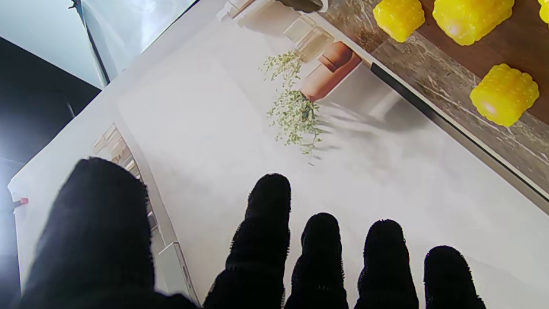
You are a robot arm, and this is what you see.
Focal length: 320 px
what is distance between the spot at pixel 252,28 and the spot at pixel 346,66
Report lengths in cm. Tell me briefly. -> It comes to 36.4 cm.
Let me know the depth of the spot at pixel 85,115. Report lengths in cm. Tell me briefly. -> Maybe 132.1 cm.
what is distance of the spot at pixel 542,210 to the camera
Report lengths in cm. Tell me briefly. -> Roughly 50.0 cm from the viewpoint.
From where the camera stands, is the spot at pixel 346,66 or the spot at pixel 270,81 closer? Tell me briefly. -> It looks like the spot at pixel 346,66 is nearer.
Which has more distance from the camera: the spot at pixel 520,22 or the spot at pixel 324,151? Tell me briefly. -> It would be the spot at pixel 324,151.
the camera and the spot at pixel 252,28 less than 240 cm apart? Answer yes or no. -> yes
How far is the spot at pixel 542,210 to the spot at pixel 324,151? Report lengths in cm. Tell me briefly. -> About 41.1 cm, straight-line.
